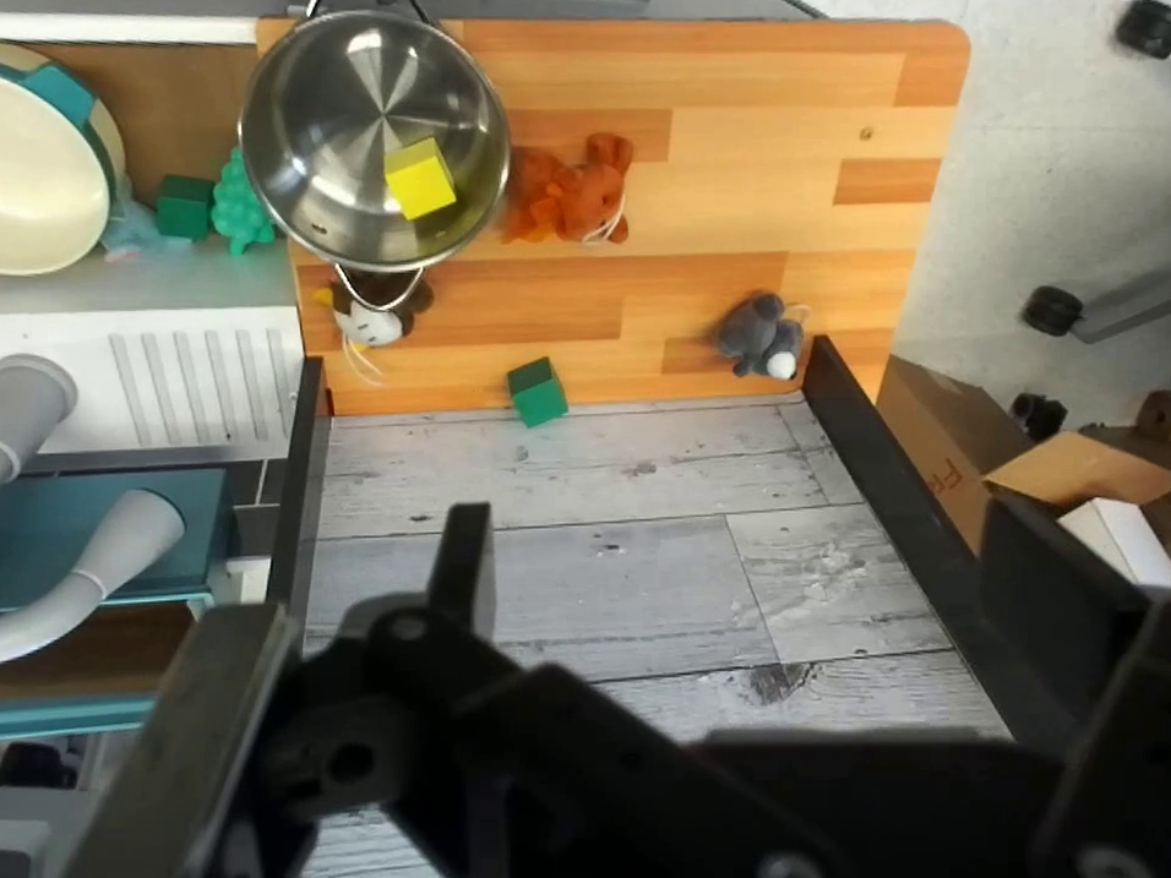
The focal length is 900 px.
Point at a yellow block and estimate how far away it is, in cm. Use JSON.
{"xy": [420, 179], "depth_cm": 49.3}
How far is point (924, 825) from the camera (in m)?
0.08
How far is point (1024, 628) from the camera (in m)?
0.15
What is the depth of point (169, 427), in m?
0.58
